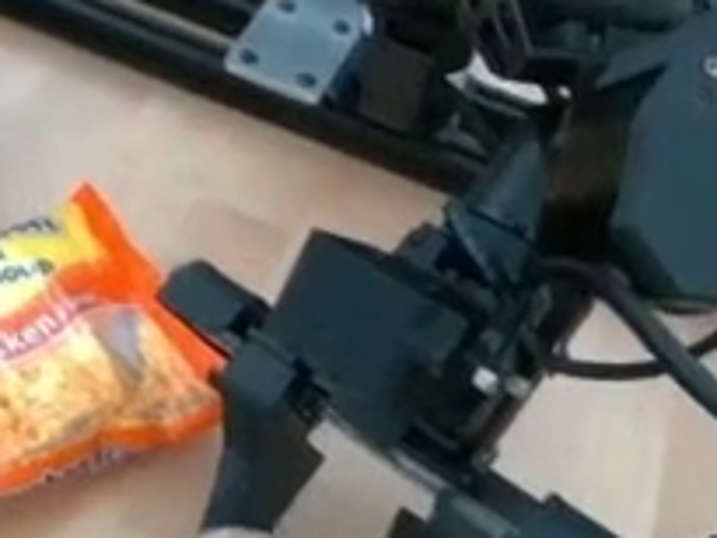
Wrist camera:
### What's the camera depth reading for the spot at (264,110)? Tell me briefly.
568 mm or so.

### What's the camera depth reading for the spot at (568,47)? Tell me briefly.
340 mm or so.

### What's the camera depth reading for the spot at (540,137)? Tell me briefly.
362 mm or so.

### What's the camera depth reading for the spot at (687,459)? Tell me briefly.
481 mm or so.

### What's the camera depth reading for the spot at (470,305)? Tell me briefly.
304 mm or so.

